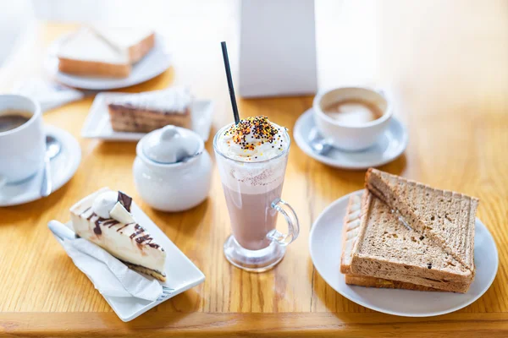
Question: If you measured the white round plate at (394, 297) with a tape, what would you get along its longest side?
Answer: 19.7 cm

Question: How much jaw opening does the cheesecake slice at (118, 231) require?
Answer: 6.3 cm

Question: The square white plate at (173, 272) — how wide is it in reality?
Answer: 10.2 cm

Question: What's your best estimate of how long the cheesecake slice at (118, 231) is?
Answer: 12.6 cm

